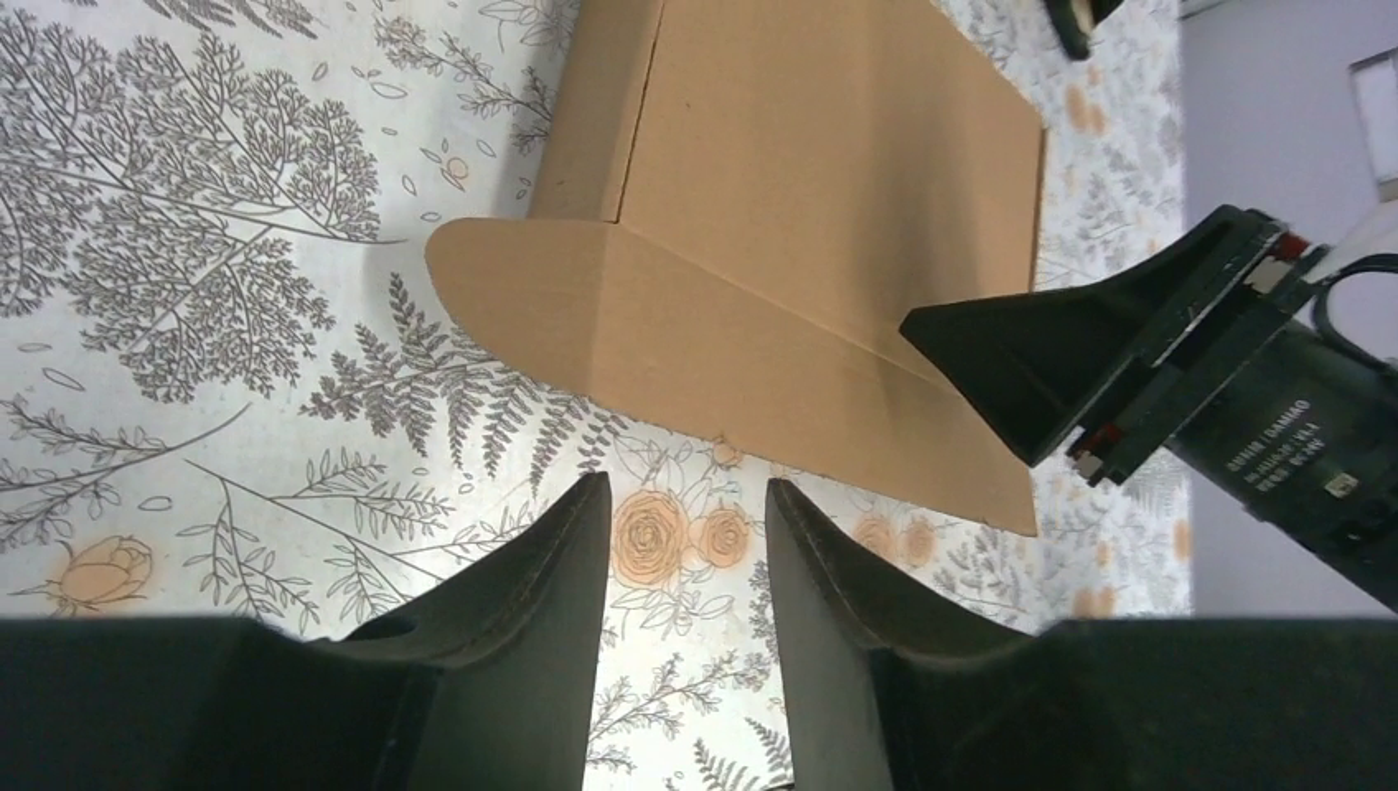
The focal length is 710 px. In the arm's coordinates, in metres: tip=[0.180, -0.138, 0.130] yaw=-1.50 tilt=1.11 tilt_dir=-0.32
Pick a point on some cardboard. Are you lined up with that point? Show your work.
Cardboard: pixel (788, 180)
Where the gripper would land if lowered vertically: (479, 484)
Gap right in the picture ≈ 0.091 m
Gap up in the picture ≈ 0.114 m
Picture right, in the arm's axes = (cos(yaw), sin(yaw)) = (cos(-1.50), sin(-1.50)) = (0.071, -0.997)
Picture up, in the arm's axes = (-sin(yaw), cos(yaw)) = (0.997, 0.071)
Move = gap right * picture right + gap up * picture up = 0.091 * (0.071, -0.997) + 0.114 * (0.997, 0.071) = (0.120, -0.083) m
Target = tip + move = (0.180, -0.138) + (0.120, -0.083) = (0.300, -0.221) m
Length of the move = sqrt(0.120^2 + (-0.083)^2) = 0.146 m
Lined up (within 0.02 m)? 0.146 >= 0.02, so no
